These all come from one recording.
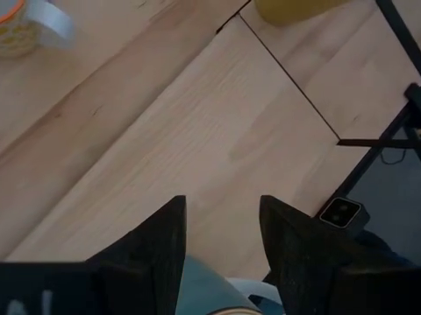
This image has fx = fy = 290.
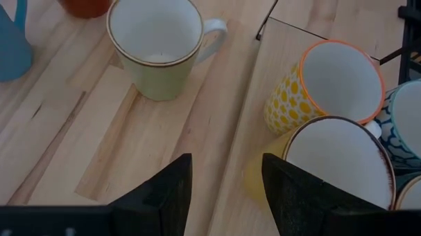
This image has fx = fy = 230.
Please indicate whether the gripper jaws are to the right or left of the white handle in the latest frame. left
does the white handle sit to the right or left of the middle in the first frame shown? left
